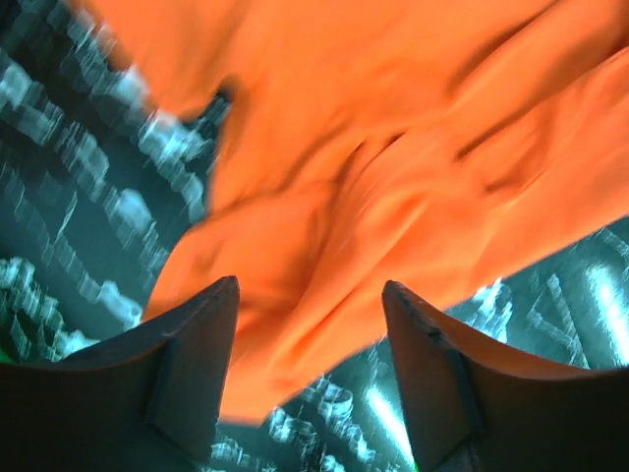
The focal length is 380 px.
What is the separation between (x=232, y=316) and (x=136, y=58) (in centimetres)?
18.9

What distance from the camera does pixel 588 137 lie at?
23.6 centimetres

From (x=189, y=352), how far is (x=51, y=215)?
9.30 inches

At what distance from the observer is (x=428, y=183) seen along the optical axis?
249mm

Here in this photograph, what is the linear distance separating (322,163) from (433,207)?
7.9 cm

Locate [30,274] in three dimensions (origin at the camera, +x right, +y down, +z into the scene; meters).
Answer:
(-0.209, 0.026, 0.277)

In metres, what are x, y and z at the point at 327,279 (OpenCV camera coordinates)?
(0.008, 0.026, 0.252)

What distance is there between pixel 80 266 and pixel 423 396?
0.892 feet

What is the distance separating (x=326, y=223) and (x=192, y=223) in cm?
9.5

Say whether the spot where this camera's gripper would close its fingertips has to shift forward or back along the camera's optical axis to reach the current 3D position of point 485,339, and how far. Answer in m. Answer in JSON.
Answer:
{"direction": "back", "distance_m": 0.061}

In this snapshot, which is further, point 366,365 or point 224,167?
point 366,365

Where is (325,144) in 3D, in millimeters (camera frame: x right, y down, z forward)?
(6, -63, 252)

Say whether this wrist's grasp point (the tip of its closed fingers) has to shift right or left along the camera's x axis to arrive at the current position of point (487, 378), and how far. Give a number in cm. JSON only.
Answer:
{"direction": "right", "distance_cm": 2.9}

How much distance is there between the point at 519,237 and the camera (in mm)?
260

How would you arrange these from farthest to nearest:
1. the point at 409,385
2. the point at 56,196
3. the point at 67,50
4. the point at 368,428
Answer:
the point at 368,428
the point at 56,196
the point at 67,50
the point at 409,385

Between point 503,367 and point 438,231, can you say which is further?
point 438,231

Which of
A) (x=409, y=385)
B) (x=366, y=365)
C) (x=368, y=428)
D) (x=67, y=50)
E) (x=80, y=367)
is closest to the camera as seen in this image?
(x=80, y=367)

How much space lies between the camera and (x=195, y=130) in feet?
0.820

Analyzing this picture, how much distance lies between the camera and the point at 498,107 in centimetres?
24.8

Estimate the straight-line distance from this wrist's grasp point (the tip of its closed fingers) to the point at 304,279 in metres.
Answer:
0.127

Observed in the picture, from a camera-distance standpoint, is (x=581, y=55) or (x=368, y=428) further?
(x=368, y=428)

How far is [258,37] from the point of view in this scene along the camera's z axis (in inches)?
9.11

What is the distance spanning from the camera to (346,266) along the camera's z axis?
0.247m

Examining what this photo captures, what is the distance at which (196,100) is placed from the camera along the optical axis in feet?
0.800

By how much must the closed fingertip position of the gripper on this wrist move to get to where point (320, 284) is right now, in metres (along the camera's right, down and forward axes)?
(0.005, 0.010, 0.104)

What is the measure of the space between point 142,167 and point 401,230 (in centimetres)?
17.7

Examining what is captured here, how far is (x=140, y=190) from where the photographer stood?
261 millimetres
